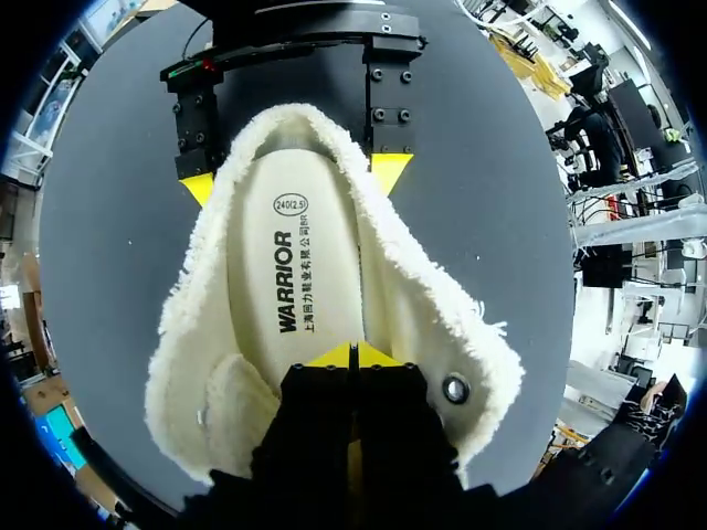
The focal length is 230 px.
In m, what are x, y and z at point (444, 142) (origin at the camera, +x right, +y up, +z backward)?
(0.067, 0.088, -0.152)

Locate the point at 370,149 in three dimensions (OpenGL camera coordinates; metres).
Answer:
(0.007, 0.050, -0.098)

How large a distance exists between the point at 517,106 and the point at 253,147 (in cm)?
27.6

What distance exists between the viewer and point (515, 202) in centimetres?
16.3

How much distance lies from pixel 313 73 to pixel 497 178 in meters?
0.171

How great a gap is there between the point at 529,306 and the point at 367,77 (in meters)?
0.212

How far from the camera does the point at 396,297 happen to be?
0.288 ft

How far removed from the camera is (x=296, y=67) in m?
0.134

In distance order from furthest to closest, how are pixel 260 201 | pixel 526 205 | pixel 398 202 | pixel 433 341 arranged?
pixel 526 205, pixel 398 202, pixel 260 201, pixel 433 341

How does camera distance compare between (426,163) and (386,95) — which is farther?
(426,163)

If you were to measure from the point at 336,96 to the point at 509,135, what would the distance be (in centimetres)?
16.7

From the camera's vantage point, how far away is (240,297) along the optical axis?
9.8 cm

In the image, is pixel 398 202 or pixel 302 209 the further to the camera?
pixel 398 202

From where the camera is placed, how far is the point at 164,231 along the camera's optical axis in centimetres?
11.7

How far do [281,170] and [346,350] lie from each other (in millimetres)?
93

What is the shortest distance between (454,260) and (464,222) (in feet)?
0.094

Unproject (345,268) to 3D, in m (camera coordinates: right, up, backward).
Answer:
(-0.005, -0.005, -0.114)

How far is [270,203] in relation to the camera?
0.106 metres

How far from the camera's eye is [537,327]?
16.6 cm

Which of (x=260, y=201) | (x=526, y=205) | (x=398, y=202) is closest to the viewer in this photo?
(x=260, y=201)

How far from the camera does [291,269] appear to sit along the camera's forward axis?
0.110m

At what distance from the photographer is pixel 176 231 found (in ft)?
0.391
